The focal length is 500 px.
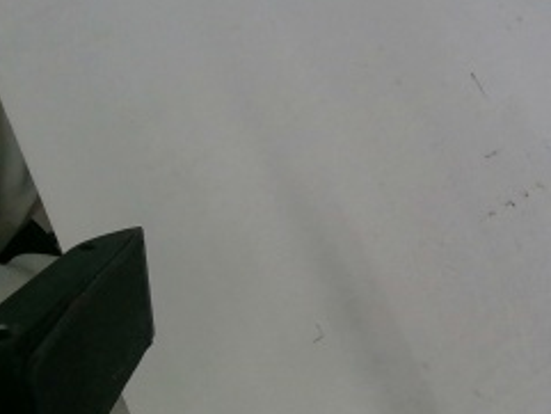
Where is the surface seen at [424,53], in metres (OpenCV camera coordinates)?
(0.082, -0.084, 0.267)

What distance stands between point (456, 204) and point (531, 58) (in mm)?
92

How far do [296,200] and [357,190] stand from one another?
0.032 meters

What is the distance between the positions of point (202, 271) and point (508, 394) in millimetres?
161

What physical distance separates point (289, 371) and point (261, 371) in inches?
0.53

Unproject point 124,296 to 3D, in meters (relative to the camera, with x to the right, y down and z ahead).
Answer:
(-0.025, 0.015, 0.087)

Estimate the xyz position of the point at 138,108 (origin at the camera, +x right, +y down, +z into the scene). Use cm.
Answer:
(-7.5, -5.4, 28.5)

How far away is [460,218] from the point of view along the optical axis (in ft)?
0.800

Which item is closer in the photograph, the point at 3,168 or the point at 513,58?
the point at 513,58

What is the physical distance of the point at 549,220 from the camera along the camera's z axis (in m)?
0.237

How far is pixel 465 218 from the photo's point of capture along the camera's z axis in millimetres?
244

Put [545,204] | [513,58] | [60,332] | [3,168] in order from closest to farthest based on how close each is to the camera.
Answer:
[60,332] < [545,204] < [513,58] < [3,168]

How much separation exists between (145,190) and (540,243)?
0.676 feet

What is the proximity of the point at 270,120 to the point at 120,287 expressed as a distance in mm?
197

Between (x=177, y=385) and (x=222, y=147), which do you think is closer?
(x=177, y=385)

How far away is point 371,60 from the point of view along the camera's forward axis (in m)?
0.271

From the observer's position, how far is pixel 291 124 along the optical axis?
0.884 feet

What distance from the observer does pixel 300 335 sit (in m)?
0.243

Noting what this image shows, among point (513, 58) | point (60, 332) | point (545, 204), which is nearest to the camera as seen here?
point (60, 332)

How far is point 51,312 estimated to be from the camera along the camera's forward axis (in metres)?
0.069

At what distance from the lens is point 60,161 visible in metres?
0.285

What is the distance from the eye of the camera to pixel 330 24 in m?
0.279

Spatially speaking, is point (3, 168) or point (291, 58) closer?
point (291, 58)
